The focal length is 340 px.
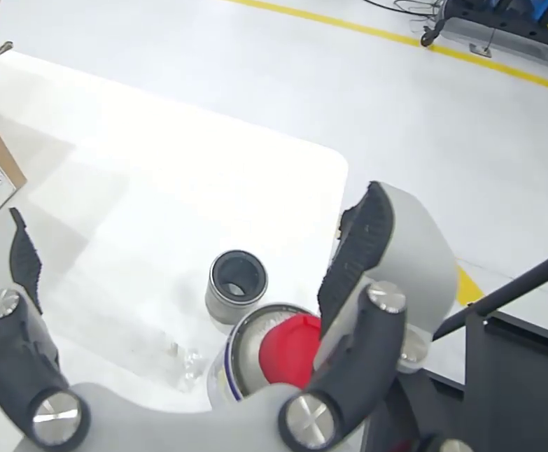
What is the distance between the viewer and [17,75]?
45.7 cm

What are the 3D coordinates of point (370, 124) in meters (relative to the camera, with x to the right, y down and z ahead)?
(0.430, -0.462, 1.598)

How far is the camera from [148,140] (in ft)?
1.45

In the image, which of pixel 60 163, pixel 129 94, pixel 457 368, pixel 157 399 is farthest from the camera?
pixel 457 368

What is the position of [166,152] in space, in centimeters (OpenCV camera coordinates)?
(-14.9, -10.0, 43.7)

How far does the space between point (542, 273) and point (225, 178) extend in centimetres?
46.3

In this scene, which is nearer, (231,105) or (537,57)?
(231,105)

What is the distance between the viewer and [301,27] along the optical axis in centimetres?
197.4

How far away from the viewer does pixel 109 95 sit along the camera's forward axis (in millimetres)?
472

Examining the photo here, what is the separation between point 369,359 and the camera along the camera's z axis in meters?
0.08

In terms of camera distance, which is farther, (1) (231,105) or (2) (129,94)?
(1) (231,105)

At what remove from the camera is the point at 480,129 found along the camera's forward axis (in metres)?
1.74

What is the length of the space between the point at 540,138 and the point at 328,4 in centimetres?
145.7

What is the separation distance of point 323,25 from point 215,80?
0.93 metres

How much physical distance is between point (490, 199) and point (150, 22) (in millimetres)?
1934

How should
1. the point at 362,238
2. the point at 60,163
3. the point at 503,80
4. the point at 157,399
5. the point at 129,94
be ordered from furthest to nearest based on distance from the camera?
1. the point at 503,80
2. the point at 129,94
3. the point at 60,163
4. the point at 157,399
5. the point at 362,238

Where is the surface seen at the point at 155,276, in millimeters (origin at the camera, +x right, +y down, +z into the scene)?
(-129, 56, 349)

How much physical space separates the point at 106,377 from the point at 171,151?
286mm

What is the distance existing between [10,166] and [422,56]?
2.25 m

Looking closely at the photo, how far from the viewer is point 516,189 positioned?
155.4 cm

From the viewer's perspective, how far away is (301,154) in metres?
0.49

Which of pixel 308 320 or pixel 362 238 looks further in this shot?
pixel 308 320

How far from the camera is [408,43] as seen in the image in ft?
6.81
